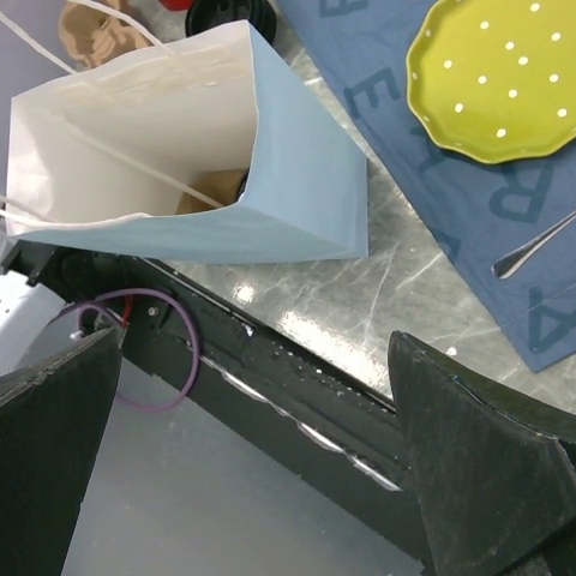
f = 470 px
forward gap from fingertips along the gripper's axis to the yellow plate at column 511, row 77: 35.6 centimeters
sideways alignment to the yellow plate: 23.3 centimeters right
